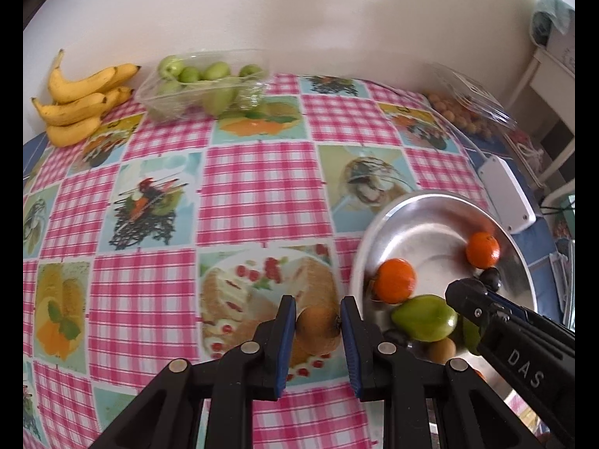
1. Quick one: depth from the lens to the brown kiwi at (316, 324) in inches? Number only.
4.5
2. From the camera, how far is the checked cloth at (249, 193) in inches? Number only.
9.2
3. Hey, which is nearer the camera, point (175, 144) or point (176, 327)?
point (176, 327)
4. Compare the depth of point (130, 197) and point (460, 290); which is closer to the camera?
point (460, 290)
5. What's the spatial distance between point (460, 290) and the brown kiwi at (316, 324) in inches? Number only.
4.0
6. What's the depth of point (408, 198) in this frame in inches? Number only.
8.2
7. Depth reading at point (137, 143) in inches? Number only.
10.3
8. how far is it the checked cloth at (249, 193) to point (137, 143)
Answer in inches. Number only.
7.6
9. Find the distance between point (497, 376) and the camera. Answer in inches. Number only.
5.7
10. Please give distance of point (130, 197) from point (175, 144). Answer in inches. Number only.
3.4
